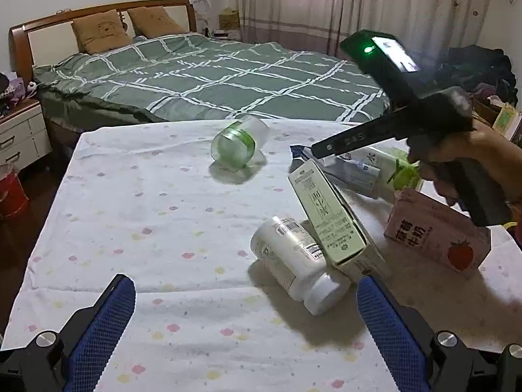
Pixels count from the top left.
If the goal is to get the red bin near (3, 187) farther from the photo's vertical midline, should I tap its right or left side? Answer in JSON. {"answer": "right"}
If you cut the photo in half but wanted to keep the part of the pink milk carton near (421, 223), which half would you keep, right or left? Answer in JSON. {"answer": "right"}
Which way should the gripper drift, right or left, to steer clear of the red bin near (3, 187)? Answer in JSON. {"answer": "right"}
